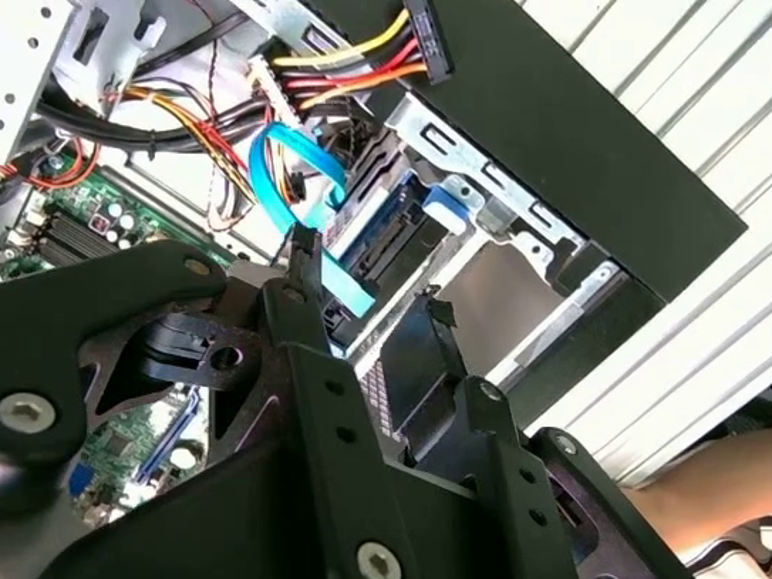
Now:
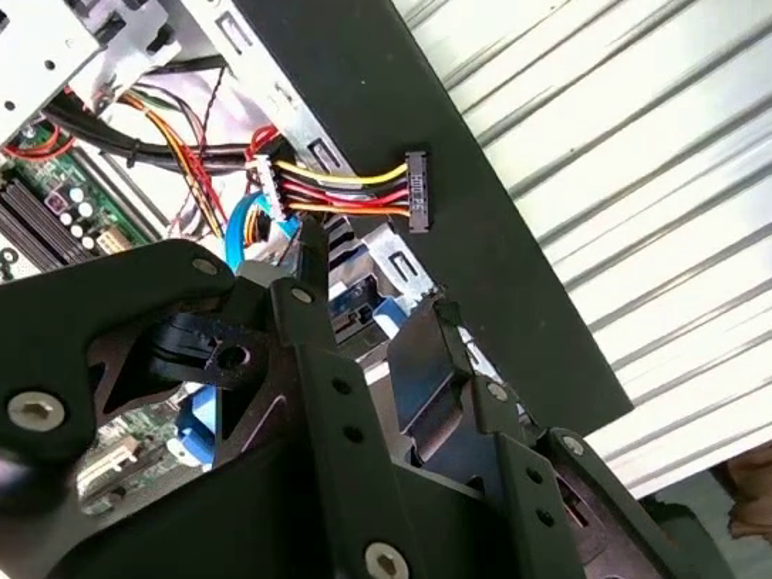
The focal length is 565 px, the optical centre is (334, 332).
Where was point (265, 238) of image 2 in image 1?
[302, 197]
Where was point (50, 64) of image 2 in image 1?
[34, 42]
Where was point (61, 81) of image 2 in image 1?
[48, 59]
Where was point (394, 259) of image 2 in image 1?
[426, 134]
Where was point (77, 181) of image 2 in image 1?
[112, 197]
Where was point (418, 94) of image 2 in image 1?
out of view
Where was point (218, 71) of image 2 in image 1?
[211, 45]
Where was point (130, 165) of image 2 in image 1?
[151, 158]
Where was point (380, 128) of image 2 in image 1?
out of view
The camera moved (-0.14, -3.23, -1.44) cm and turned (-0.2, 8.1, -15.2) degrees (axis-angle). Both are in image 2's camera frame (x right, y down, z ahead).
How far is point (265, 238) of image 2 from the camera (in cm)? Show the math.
Same point in image 1: (302, 197)
Lens distortion: small
With the camera's turn undone = (302, 197) rotated by (0.2, -8.1, 15.2) degrees = (259, 179)
Disparity in y = 179 - 238 = -59 px
Pixels from centre = 179 - 332 = -153 px
Depth = (focal length * move down - pixels from centre * move ahead) / disparity = (565 * (-3.23) - (-153) * (-1.44)) / (-59) = (-1824.95 - 220.32) / (-59) = -2045.27 / (-59) = 34.7 cm
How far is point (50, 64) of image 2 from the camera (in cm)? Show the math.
Same point in image 1: (34, 42)
Lens distortion: small
With the camera's turn undone = (34, 42) rotated by (0.2, -8.1, 15.2) degrees = (21, -69)
Disparity in y = -69 - 64 = -133 px
Pixels from centre = -69 - 332 = -401 px
Depth = (focal length * move down - pixels from centre * move ahead) / disparity = (565 * (-3.23) - (-401) * (-1.44)) / (-133) = (-1824.95 - 577.44) / (-133) = -2402.39 / (-133) = 18.1 cm
